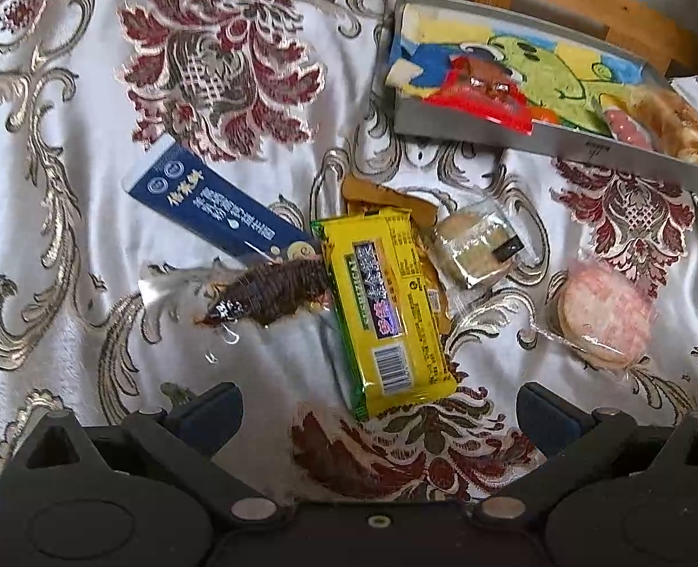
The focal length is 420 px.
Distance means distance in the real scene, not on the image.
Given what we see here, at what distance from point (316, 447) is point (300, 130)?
206 millimetres

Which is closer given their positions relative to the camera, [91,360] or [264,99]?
[91,360]

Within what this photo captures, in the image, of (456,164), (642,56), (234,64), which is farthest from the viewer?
(642,56)

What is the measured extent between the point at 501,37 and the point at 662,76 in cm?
22.3

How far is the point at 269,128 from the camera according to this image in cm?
26.8

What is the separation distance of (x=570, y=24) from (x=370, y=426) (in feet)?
1.766

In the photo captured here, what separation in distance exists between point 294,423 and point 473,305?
133mm

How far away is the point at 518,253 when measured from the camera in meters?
0.260

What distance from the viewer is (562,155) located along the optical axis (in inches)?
11.97

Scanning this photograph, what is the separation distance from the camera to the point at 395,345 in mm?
212

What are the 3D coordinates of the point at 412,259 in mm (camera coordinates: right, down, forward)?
(34, -13, 228)

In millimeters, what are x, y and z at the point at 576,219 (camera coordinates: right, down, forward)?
(169, -49, 282)

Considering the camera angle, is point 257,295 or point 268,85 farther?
point 268,85

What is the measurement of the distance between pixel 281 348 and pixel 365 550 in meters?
0.156

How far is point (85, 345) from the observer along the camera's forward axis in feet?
0.561

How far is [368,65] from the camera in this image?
0.310 metres

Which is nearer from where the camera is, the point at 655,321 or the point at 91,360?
the point at 91,360

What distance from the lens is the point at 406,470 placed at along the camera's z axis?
183 millimetres

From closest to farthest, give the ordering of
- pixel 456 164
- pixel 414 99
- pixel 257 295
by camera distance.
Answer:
pixel 257 295 → pixel 414 99 → pixel 456 164

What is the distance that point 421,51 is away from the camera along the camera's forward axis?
0.382 m

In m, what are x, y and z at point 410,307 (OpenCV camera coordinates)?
(0.032, 0.012, 0.220)

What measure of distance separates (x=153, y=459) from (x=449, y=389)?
17.2 centimetres

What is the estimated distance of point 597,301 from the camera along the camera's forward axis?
23.9cm
